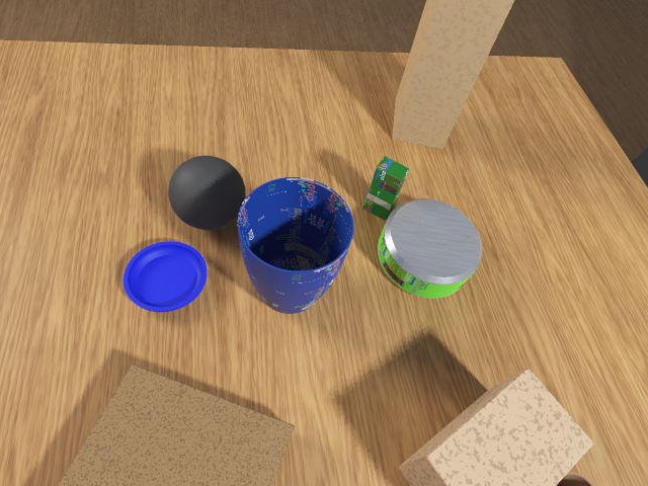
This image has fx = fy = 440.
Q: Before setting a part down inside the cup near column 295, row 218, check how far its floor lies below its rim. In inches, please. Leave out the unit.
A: 3.4
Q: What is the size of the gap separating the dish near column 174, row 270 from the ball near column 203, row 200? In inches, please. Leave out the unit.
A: 0.6
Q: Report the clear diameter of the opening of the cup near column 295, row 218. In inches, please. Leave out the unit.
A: 2.8
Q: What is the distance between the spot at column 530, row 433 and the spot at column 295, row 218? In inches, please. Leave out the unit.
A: 8.4
